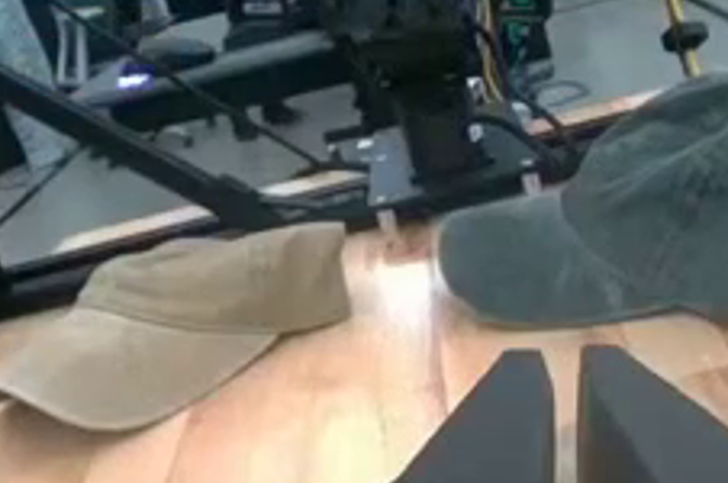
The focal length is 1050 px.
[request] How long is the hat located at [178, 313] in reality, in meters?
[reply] ~0.194 m
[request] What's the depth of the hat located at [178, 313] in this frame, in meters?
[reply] ~0.589 m
